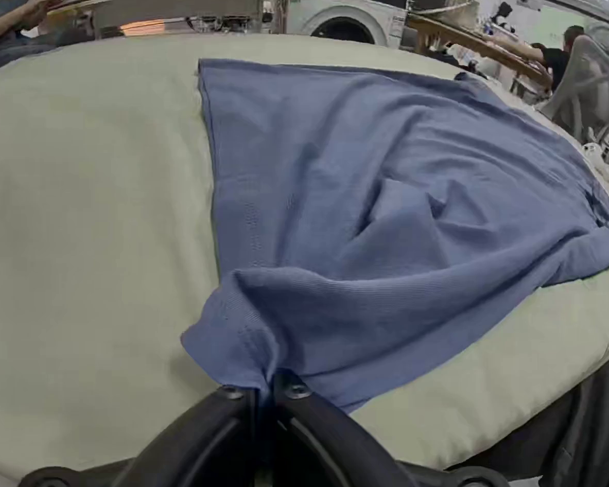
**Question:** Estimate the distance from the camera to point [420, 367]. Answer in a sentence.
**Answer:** Its depth is about 13.5 centimetres.

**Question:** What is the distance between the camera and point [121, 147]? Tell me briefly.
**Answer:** Estimated at 18.8 centimetres.

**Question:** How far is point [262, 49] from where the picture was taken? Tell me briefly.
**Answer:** Roughly 51.6 centimetres from the viewpoint.

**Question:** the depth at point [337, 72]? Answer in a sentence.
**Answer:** The depth is 37.0 centimetres.

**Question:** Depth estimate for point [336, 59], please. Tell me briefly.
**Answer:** Somewhere near 51.7 centimetres.

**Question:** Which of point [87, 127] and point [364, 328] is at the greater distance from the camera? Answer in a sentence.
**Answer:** Point [87, 127] is the farther one.

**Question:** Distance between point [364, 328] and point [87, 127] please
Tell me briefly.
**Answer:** Approximately 27.2 centimetres.

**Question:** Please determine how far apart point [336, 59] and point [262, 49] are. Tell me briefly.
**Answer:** Looks like 15.4 centimetres.

